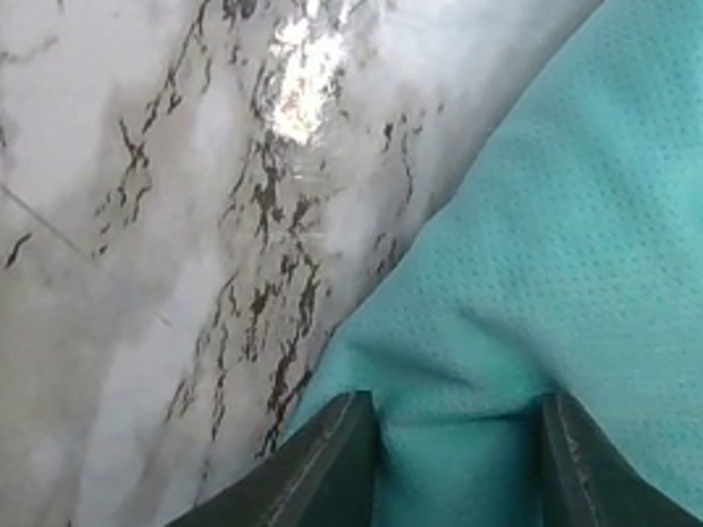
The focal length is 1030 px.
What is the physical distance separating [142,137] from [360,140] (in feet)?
0.102

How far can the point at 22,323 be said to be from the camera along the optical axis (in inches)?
5.42

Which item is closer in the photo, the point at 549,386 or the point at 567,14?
the point at 549,386

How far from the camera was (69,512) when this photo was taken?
5.58 inches

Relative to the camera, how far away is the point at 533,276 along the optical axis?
133mm

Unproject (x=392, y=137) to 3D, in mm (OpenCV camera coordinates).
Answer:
(6, -19, 155)

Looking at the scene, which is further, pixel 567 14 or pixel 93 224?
pixel 567 14

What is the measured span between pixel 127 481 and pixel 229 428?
1.5cm

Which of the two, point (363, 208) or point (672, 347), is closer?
point (672, 347)

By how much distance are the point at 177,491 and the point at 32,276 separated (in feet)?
0.117

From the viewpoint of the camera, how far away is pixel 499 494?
14.0 cm

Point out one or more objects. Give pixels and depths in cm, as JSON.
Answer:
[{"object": "t-shirt", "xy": [696, 224], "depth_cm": 13.0}]

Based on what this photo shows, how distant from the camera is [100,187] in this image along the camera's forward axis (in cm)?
14.0

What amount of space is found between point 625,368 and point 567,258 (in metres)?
0.017

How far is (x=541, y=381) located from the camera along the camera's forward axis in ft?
0.454

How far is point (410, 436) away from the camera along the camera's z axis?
14.2cm

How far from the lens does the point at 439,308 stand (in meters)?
0.138

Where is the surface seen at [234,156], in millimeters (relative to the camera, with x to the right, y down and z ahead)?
(-16, -15, 146)
